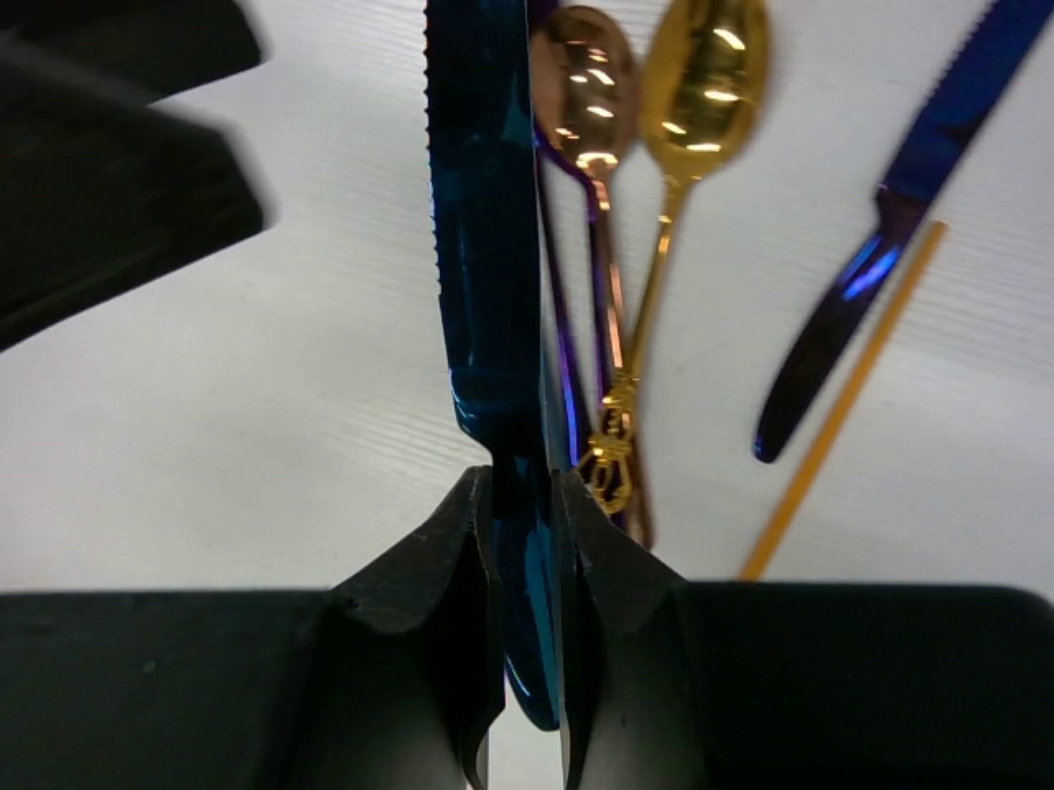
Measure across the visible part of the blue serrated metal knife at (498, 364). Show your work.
Physical size ≈ 1.8 cm
Endpoints: (451, 367), (539, 362)
Size in the image = √((539 - 451)² + (367 - 362)²) = 88 px
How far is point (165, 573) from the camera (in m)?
0.360
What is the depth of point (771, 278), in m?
0.234
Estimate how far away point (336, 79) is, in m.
0.267
